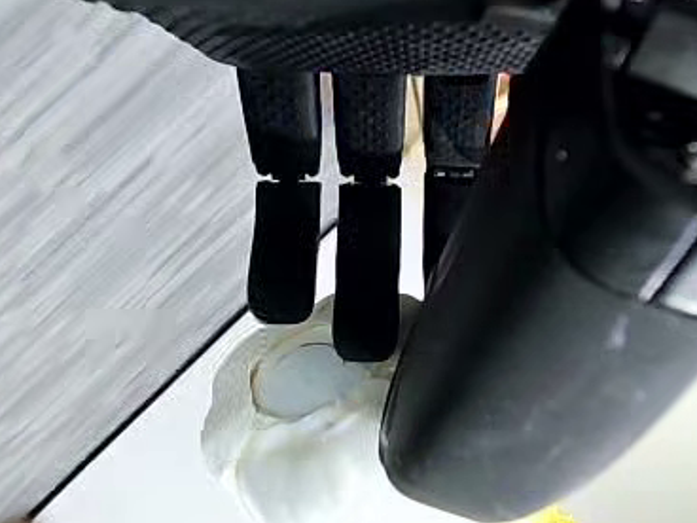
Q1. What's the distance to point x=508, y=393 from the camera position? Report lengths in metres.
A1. Around 0.068 metres.

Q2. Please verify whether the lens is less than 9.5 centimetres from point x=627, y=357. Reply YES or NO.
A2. YES.

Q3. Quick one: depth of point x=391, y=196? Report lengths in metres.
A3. Around 0.139 metres.

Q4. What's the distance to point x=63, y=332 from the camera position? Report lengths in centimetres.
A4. Around 160.3 centimetres.

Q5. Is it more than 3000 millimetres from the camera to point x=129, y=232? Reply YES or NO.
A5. NO.

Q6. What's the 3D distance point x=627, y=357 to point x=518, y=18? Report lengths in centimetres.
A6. Around 3.8 centimetres.

